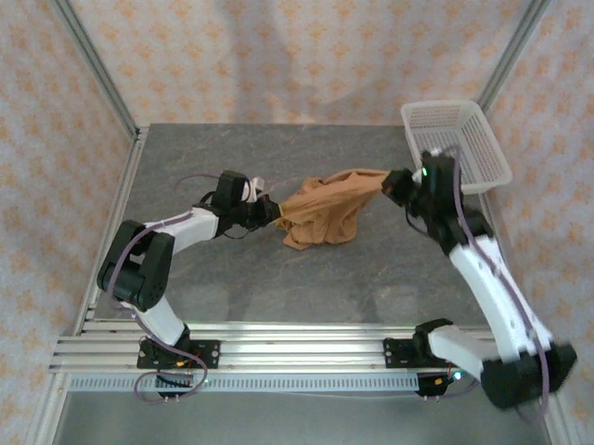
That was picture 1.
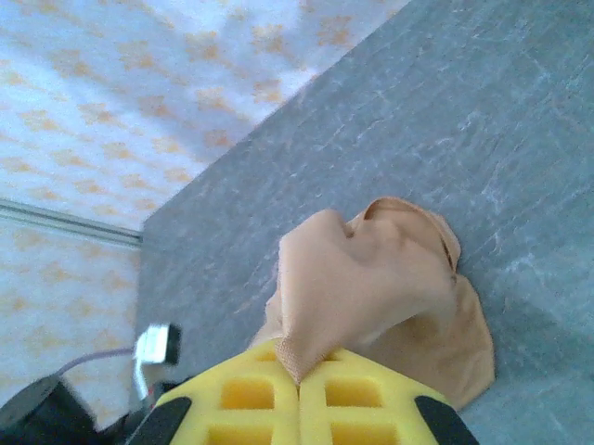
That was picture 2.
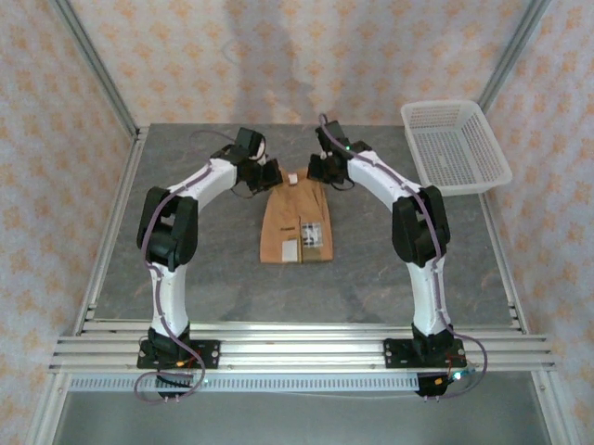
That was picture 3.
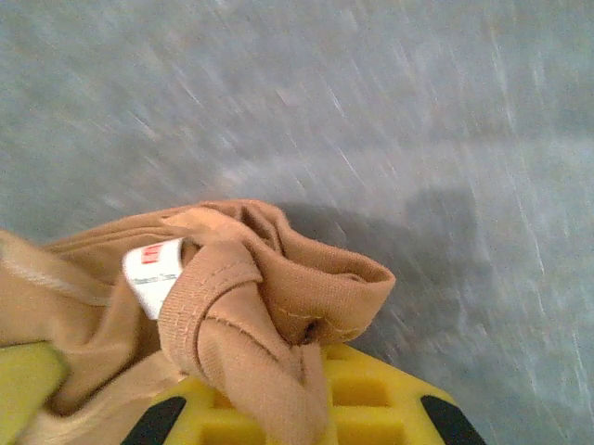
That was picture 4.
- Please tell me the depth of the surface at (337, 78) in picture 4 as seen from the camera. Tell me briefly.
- Somewhere near 16.8 cm.
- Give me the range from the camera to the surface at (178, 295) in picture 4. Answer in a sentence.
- I'd say 7.5 cm.
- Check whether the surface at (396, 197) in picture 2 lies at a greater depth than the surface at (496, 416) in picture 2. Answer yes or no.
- Yes
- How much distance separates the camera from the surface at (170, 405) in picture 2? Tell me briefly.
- 6.1 cm.
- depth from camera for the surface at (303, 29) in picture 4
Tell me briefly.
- Estimated at 17.4 cm.
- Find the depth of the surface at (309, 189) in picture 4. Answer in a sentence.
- I'd say 17.3 cm.
